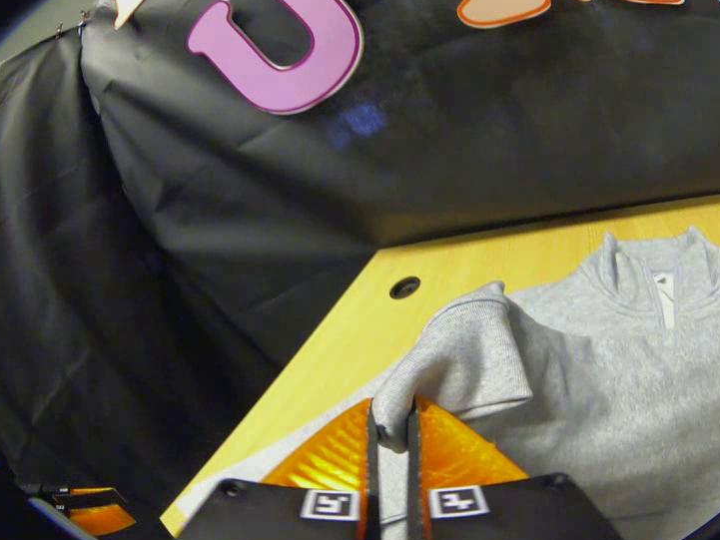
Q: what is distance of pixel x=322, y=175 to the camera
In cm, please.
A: Looks like 50.0 cm.
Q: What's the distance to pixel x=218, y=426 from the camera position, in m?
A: Close to 0.625 m.
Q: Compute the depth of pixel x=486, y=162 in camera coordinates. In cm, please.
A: Approximately 39.4 cm.
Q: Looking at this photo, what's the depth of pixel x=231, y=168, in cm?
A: Depth: 54.4 cm.
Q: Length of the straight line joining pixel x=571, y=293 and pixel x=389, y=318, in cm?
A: Best guess: 23.9 cm.
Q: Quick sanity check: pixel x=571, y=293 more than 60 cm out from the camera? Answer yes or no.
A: No.
